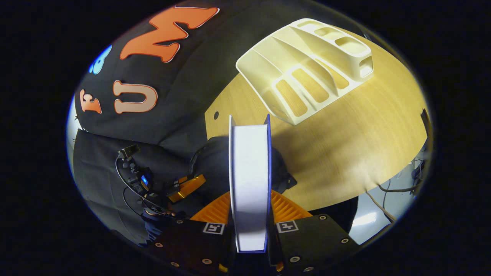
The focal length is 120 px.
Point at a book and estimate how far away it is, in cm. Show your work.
Pixel: (249, 137)
Edges: (229, 183), (271, 183)
Size in the image = 271 - 229 = 42 px
Actual size ≈ 3.8 cm
Depth = focal length × actual size / size in the image = 120 × 3.8 / 42 = 10.9 cm
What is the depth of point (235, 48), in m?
0.416
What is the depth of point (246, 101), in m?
0.542
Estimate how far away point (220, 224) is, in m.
0.067
